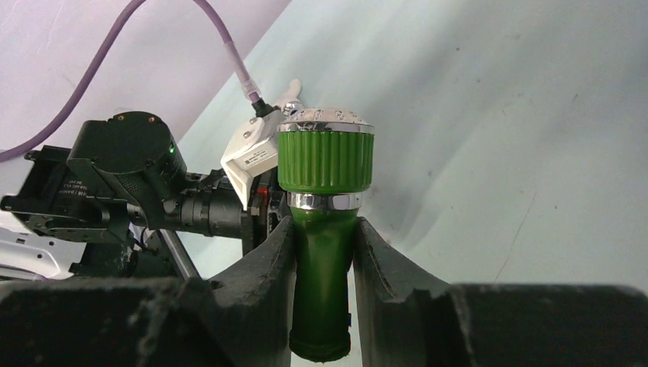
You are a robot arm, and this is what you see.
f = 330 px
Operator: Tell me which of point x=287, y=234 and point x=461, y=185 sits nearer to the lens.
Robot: point x=287, y=234
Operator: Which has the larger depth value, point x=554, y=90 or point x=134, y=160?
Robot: point x=554, y=90
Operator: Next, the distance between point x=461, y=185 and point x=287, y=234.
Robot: 0.294 metres
